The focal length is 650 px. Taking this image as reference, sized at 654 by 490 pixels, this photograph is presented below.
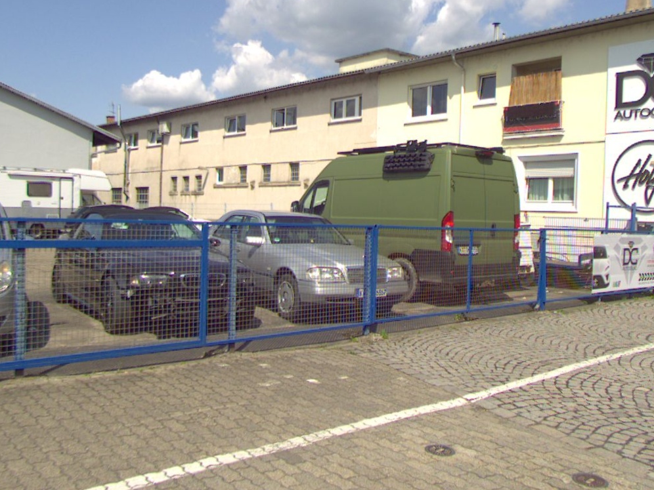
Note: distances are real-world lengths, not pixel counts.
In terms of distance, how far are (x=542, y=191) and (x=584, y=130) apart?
99.2 inches

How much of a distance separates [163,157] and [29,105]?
924 centimetres

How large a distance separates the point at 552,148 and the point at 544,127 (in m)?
0.71

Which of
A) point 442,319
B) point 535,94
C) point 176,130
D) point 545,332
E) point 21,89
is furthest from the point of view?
point 176,130

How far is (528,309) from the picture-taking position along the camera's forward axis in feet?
34.4

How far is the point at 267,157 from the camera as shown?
32.1m

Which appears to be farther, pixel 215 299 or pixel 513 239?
pixel 513 239

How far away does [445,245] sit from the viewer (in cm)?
861

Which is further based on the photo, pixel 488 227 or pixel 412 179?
pixel 412 179

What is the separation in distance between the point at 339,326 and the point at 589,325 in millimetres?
3765

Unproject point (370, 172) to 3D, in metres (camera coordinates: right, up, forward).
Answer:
(0.76, 1.24, 11.51)

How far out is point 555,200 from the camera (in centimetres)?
2126

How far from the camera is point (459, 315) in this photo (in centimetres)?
942

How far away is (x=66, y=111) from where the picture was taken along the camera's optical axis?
32973 mm

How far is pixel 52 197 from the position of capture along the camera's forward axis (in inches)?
1029

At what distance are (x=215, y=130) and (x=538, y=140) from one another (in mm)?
19522

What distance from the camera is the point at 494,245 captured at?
10978 mm

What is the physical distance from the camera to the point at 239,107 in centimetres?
3384

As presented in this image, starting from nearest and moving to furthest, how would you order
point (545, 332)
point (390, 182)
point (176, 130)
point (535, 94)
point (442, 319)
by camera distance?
point (545, 332), point (442, 319), point (390, 182), point (535, 94), point (176, 130)

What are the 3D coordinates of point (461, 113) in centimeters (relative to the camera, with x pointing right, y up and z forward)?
(483, 455, 2353)

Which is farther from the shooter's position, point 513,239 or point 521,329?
point 513,239

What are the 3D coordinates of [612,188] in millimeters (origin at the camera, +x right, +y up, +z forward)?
(8469, 1622, 19706)

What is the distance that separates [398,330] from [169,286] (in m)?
2.87
